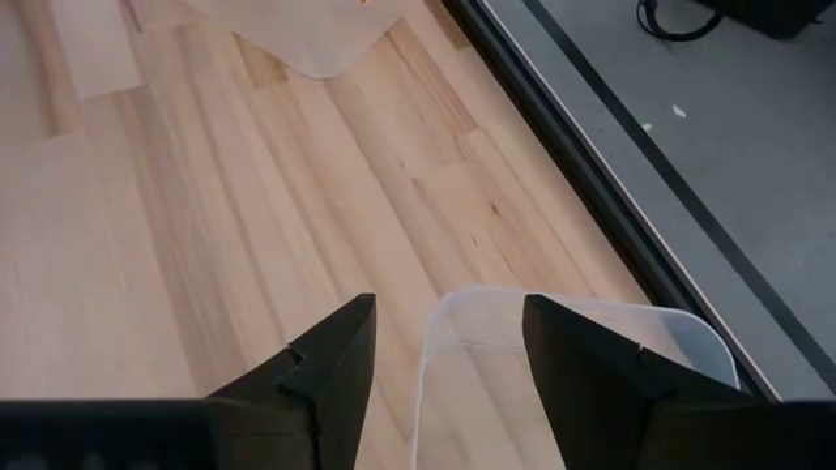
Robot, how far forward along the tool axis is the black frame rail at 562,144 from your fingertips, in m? The black frame rail at 562,144: 0.214 metres.
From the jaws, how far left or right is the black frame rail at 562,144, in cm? Probably 9.4 centimetres to the right.
